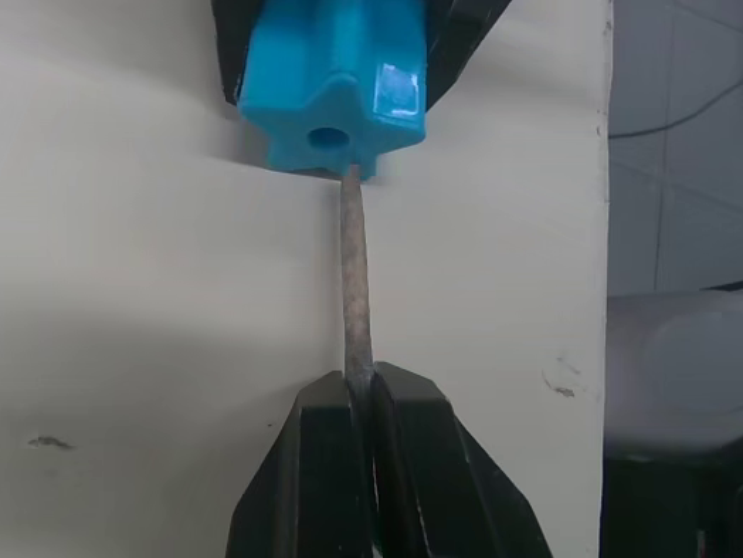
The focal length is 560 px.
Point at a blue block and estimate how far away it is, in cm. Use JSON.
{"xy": [333, 87], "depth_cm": 9.0}
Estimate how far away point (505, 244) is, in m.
0.122
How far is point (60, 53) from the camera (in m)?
0.114
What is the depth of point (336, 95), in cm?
9.2
